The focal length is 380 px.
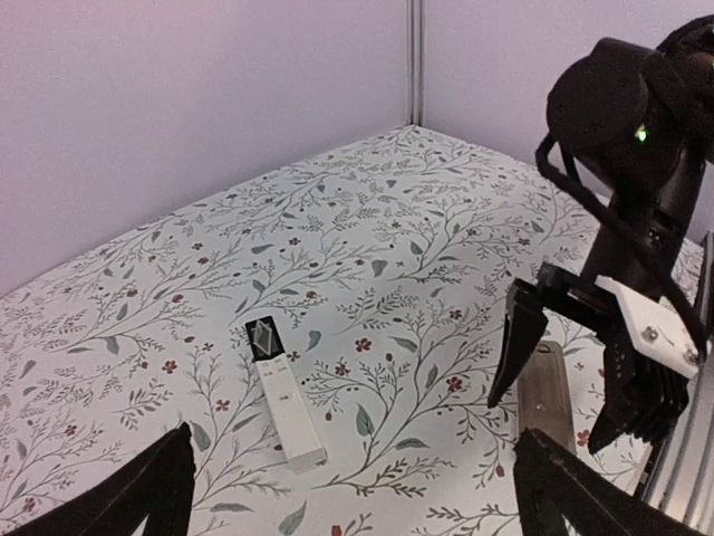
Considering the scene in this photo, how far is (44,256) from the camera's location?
0.47 m

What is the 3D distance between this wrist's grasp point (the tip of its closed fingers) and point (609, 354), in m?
0.12

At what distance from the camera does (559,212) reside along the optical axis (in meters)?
0.55

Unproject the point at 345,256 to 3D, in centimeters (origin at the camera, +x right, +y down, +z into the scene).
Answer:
(-1.1, -0.8, 47.9)

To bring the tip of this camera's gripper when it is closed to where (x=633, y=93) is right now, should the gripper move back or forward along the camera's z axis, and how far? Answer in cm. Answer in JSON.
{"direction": "forward", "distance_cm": 3.6}

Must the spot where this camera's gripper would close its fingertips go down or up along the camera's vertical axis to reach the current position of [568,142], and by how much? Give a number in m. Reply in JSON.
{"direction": "up", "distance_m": 0.111}

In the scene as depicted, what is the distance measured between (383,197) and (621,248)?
1.426 ft

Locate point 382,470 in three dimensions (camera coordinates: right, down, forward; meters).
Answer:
(0.022, 0.160, 0.263)

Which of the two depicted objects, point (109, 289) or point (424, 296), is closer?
point (424, 296)

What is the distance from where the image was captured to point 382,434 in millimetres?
288

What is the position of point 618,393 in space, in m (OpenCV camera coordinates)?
(0.103, 0.051, 0.118)

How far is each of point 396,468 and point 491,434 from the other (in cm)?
8.4

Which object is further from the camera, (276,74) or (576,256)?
(276,74)

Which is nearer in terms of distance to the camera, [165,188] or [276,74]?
[165,188]

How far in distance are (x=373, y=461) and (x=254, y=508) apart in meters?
0.10

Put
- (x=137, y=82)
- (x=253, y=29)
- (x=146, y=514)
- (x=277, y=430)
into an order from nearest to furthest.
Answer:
(x=146, y=514), (x=277, y=430), (x=137, y=82), (x=253, y=29)

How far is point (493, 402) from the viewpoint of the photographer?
226mm

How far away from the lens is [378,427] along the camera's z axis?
293 millimetres

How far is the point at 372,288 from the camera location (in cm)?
42.9

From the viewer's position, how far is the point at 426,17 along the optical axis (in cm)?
76.2

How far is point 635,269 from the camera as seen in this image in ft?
0.58

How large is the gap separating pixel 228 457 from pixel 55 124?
507mm

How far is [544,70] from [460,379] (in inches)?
25.07

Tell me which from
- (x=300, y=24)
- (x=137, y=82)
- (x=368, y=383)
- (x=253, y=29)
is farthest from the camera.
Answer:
(x=300, y=24)

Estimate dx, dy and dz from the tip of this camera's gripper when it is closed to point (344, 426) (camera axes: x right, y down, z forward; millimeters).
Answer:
(-8, 83, 202)

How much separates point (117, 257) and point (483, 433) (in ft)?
1.75

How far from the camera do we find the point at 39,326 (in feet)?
1.27
